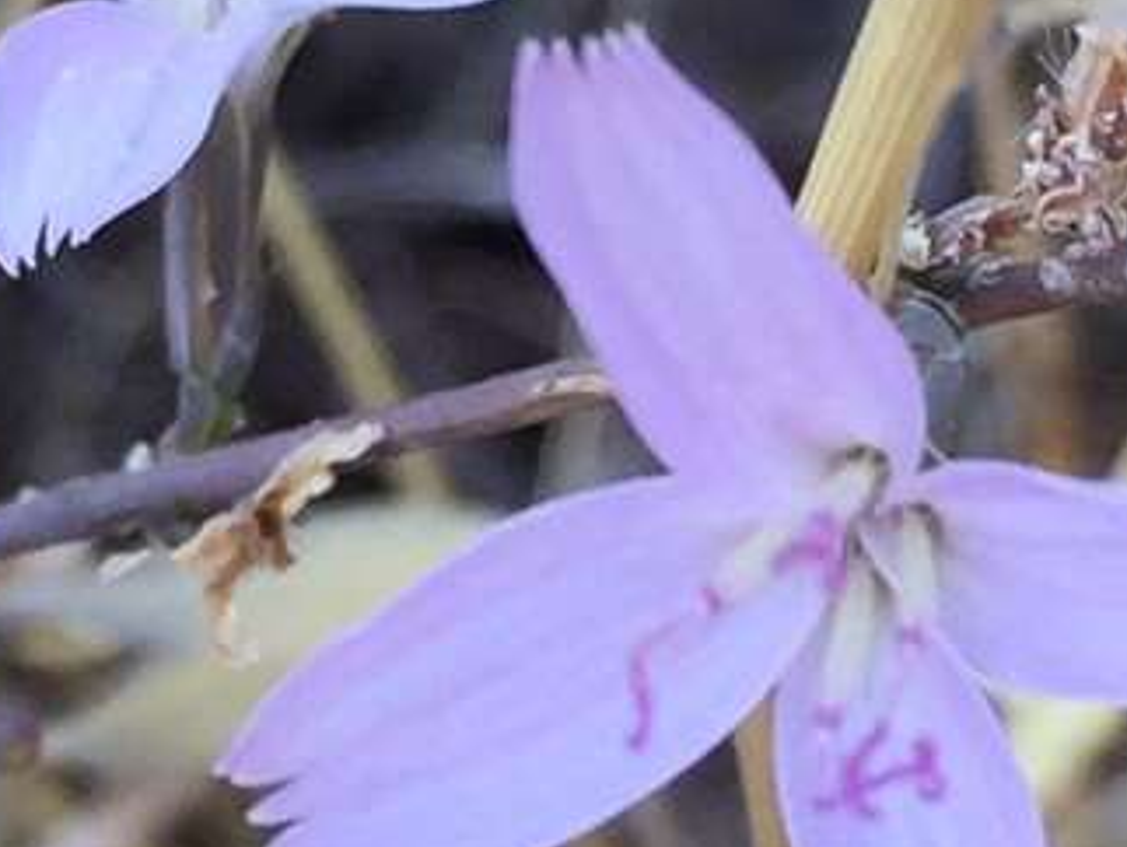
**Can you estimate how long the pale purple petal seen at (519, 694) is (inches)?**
The estimate for the length of the pale purple petal seen at (519, 694) is 0.4 inches.

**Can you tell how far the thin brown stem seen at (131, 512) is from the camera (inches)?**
Measured from the camera, the thin brown stem seen at (131, 512) is 3.8 inches away.

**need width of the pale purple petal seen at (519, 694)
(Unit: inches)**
The physical width of the pale purple petal seen at (519, 694) comes out to 0.2 inches.

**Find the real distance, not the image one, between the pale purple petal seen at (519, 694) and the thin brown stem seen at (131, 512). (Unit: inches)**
The distance separating the pale purple petal seen at (519, 694) and the thin brown stem seen at (131, 512) is roughly 0.4 inches.

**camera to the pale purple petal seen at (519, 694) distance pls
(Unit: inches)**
From the lens, the pale purple petal seen at (519, 694) is about 3.6 inches away.

